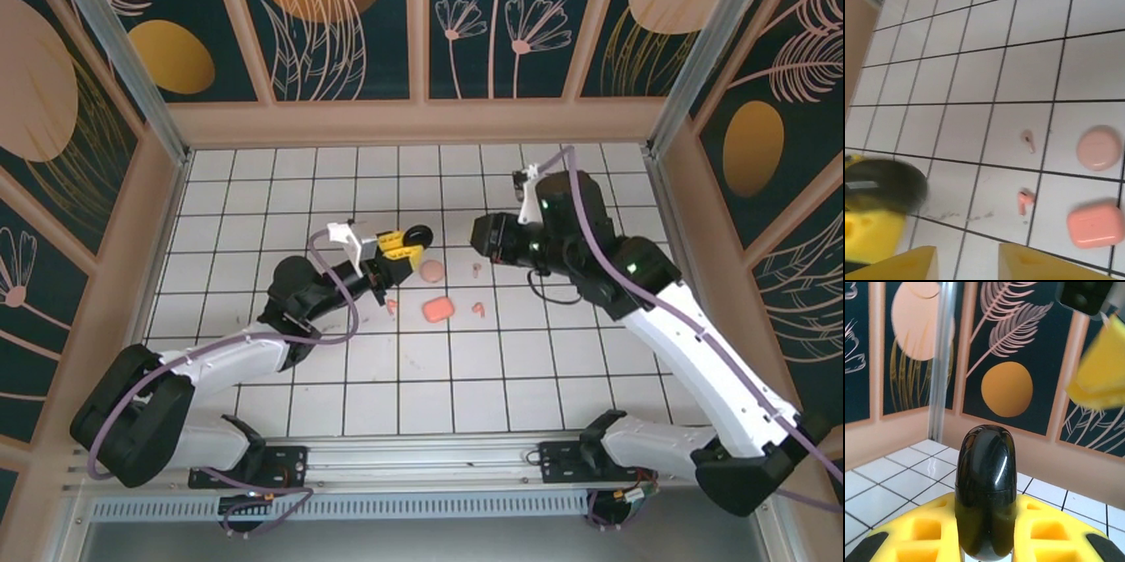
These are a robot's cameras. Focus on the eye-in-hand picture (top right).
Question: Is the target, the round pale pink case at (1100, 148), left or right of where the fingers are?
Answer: right

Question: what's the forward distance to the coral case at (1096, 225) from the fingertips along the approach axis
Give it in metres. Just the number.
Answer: 0.208

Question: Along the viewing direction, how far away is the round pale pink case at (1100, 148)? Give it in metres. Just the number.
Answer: 0.375

